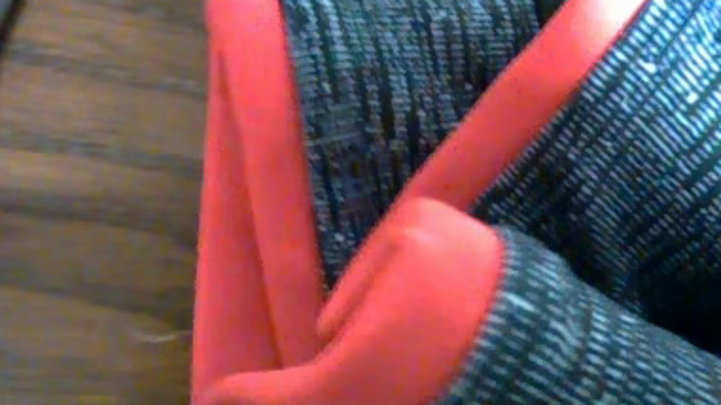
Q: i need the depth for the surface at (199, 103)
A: That's 0.103 m.
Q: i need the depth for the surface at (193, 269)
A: That's 0.102 m.
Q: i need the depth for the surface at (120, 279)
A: That's 0.100 m.
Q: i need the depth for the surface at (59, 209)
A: That's 0.100 m.
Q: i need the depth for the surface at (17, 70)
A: That's 0.100 m.
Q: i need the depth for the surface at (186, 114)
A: That's 0.103 m.
